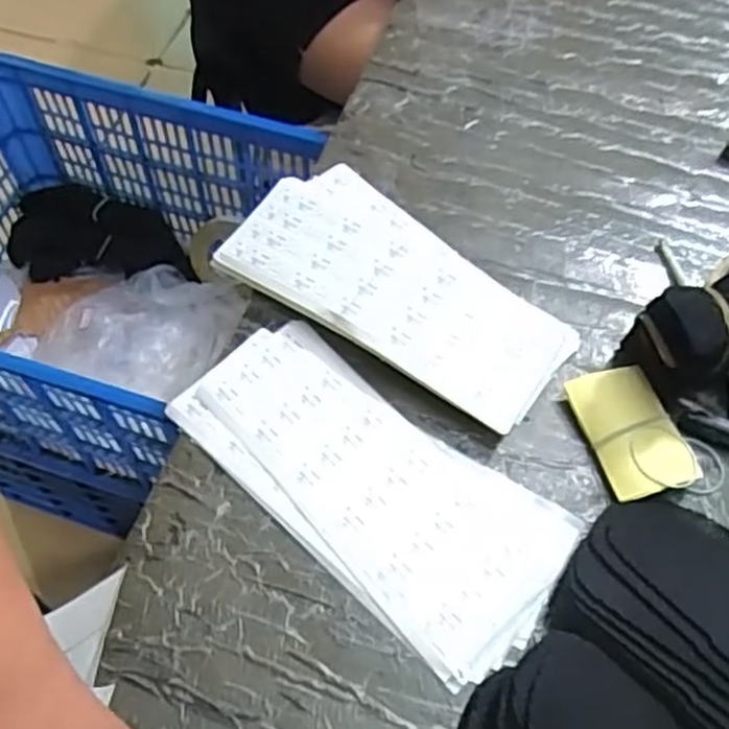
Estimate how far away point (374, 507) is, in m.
0.517
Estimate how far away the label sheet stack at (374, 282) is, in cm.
59.2
